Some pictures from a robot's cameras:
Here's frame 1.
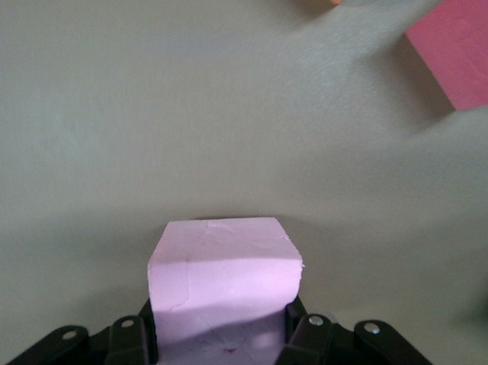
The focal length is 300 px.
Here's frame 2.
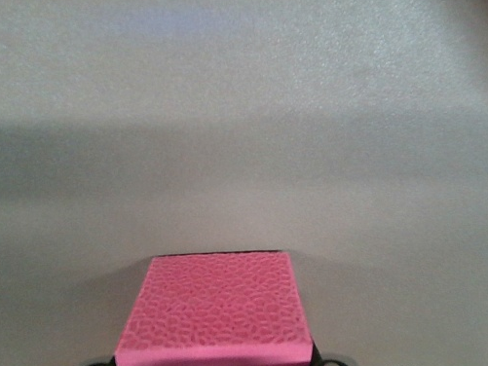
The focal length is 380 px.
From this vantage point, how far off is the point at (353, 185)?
16.7 centimetres.
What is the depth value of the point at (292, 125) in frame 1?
18.4 centimetres.
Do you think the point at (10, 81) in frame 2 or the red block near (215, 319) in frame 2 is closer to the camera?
The red block near (215, 319) in frame 2.
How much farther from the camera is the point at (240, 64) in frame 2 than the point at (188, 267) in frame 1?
5.0 centimetres.
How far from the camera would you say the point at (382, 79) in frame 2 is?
15.8 centimetres.
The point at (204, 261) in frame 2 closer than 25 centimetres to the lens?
Yes.
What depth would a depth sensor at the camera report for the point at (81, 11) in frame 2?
14.5 centimetres.
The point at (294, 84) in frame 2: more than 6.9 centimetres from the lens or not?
Yes.
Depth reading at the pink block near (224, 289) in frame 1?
10.6 centimetres.
